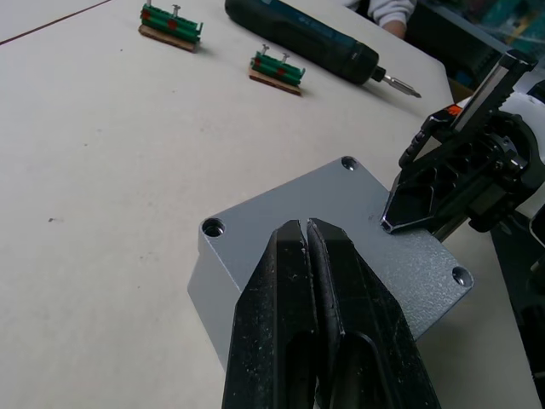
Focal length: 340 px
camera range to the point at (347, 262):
7 centimeters.
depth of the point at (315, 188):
14 centimeters.
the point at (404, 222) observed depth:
14 centimeters.
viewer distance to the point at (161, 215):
18 centimeters.
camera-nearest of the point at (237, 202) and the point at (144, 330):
The point at (144, 330).
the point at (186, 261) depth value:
17 centimeters.
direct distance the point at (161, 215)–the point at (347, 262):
13 centimeters.
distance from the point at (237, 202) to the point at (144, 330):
9 centimeters.
